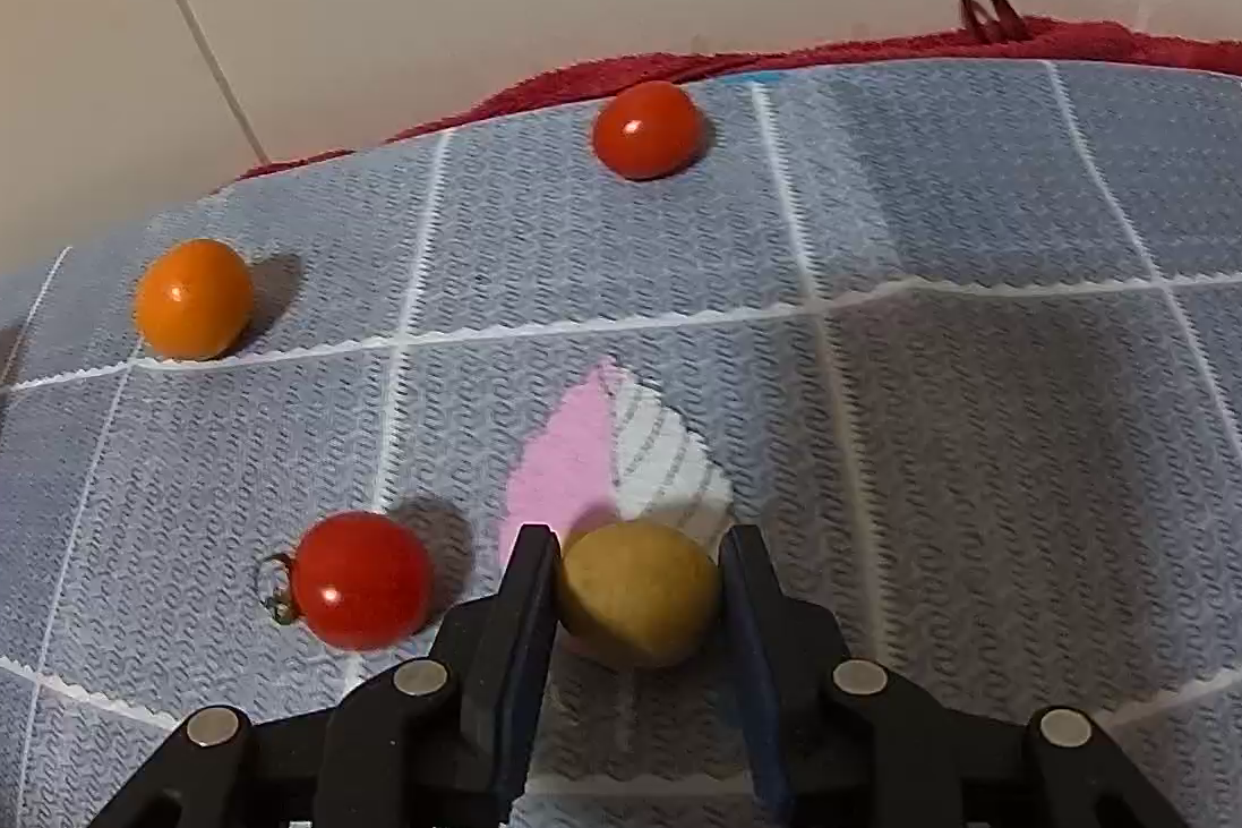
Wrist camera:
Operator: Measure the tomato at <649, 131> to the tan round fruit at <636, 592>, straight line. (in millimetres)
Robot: 130 millimeters
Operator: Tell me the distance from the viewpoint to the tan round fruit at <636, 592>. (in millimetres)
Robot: 105 millimeters
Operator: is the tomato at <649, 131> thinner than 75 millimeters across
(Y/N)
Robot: Y
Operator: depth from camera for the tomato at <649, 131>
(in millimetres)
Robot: 188 millimeters
